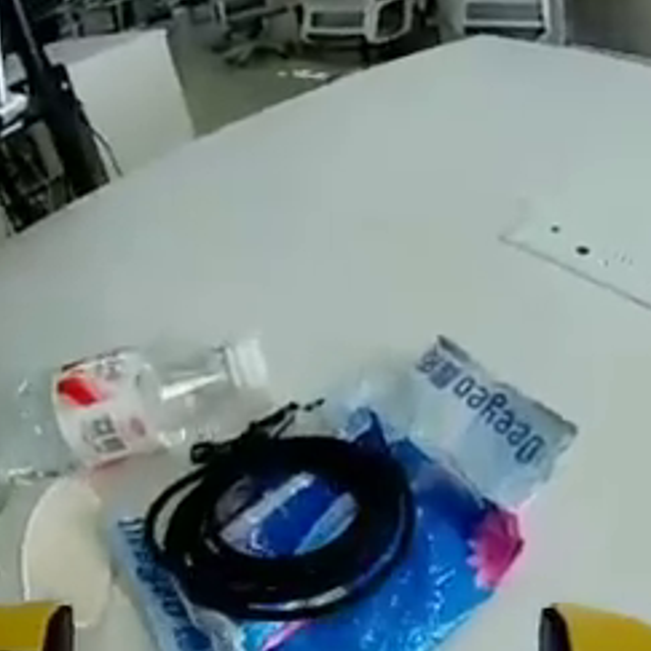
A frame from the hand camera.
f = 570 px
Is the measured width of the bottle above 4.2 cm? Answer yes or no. Yes
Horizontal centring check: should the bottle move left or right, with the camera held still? Right
